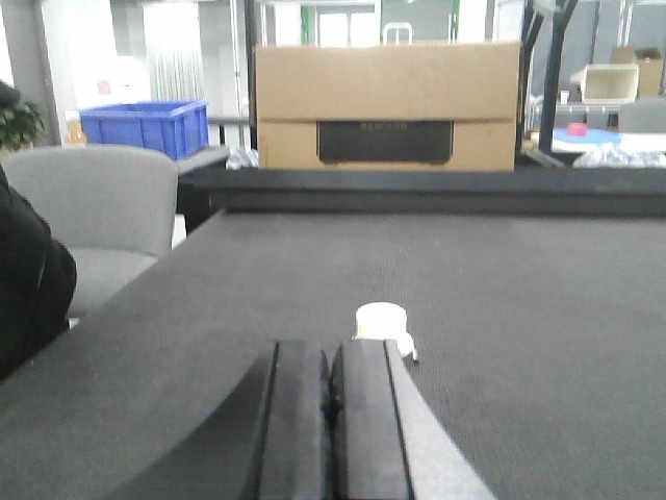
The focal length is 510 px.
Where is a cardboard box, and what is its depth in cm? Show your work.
Location: (429, 106)
Endpoints: (257, 106), (516, 106)
Span in the image = 516 - 257 = 259 px
True span ~ 43.8 cm
Depth = focal length * true span / span in the image = 510 * 43.8 / 259 = 86.2 cm
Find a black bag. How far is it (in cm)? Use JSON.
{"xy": [37, 268], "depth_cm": 46.8}
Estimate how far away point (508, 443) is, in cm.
34.4
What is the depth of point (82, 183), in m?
1.330
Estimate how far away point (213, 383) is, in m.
0.415
